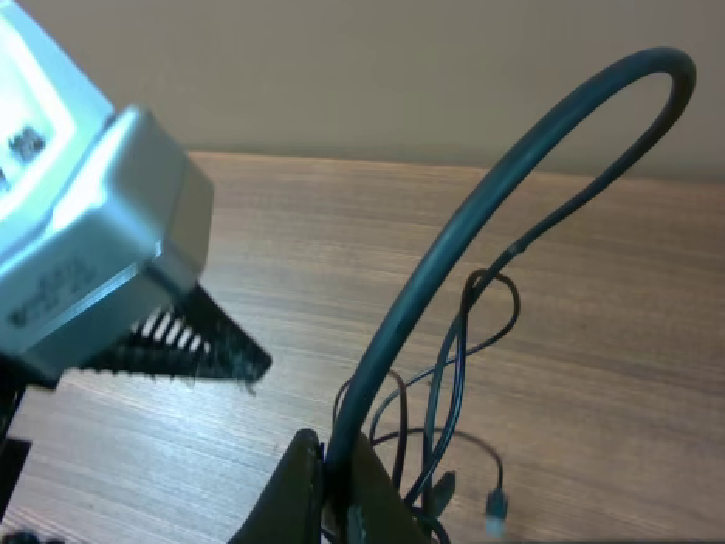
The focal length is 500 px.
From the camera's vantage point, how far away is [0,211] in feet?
0.252

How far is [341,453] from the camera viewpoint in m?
0.080

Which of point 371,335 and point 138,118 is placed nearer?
point 138,118

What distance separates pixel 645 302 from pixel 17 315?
50.7 centimetres

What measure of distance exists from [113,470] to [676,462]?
19.56 inches

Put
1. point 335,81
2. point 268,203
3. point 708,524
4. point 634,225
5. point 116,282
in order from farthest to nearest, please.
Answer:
1. point 268,203
2. point 335,81
3. point 634,225
4. point 708,524
5. point 116,282

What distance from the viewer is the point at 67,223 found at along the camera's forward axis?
78 mm

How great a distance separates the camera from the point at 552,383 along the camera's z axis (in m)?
0.453

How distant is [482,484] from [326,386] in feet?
0.541

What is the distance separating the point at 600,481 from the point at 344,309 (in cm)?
27.5

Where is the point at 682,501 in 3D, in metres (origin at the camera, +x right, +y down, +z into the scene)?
(0.237, 0.171, 0.386)

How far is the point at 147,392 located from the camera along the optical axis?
52.2 cm

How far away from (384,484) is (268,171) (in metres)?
0.650

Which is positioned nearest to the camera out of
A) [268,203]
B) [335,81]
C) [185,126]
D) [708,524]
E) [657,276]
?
[708,524]

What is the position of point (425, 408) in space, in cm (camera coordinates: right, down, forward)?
(5.5, 12.1, 45.1)

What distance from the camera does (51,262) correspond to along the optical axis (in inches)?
3.23

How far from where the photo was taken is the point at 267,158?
69.7 centimetres

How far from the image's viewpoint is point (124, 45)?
2.037 ft

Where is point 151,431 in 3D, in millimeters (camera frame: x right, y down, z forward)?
(-215, 162, 496)

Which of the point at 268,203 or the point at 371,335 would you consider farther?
the point at 268,203

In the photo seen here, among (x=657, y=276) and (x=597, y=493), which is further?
(x=657, y=276)

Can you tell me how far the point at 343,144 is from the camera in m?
0.660

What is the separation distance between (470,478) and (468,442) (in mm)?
29
